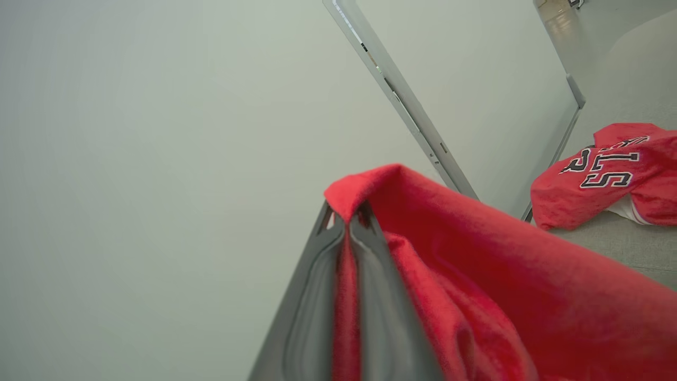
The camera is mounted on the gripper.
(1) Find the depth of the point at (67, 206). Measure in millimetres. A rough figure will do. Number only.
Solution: 347
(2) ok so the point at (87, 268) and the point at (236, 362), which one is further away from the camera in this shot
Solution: point at (236, 362)
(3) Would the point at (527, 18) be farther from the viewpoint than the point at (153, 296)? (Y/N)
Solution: Y
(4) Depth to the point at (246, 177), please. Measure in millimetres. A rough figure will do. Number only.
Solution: 479
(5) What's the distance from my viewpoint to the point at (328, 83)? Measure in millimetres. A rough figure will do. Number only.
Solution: 584
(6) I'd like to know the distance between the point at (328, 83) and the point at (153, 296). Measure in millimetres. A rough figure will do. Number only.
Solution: 522
